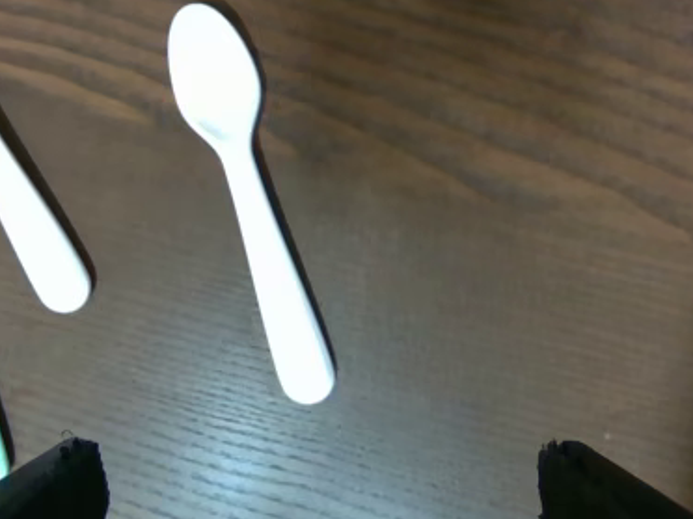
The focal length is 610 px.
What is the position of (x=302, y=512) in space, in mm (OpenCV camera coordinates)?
(-19, 106, 252)

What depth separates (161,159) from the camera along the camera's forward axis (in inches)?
9.47

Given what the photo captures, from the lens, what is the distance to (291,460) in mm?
250

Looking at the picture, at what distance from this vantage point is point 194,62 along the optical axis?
0.230 m

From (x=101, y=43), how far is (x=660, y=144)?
225 mm

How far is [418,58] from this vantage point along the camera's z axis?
9.42 inches

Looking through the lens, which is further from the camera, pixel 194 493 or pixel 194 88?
pixel 194 493

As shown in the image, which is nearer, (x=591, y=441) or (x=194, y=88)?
(x=194, y=88)

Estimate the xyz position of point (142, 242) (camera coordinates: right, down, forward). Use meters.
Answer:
(-0.083, -0.007, 0.243)

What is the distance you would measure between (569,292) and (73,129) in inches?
8.29

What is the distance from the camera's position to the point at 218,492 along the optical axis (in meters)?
0.251

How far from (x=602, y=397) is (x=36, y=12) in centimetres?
27.7

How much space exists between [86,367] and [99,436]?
3.0cm

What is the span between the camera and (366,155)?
0.242m

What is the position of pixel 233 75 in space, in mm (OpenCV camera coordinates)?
(-43, -71, 230)

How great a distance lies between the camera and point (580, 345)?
249mm

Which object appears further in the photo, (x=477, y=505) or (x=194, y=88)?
(x=477, y=505)

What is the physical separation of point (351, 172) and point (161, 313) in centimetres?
9.7

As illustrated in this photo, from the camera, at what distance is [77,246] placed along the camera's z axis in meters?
0.243

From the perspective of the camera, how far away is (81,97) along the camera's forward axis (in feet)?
0.781

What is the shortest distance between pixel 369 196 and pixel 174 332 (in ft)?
0.319
